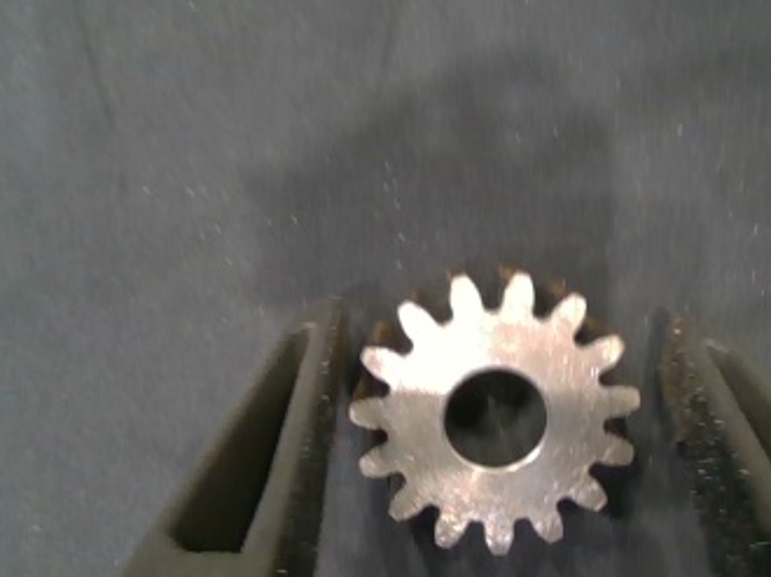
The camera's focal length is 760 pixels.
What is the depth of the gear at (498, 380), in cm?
12.3
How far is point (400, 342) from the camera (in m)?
0.132
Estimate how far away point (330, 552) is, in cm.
14.2
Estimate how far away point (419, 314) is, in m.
0.119
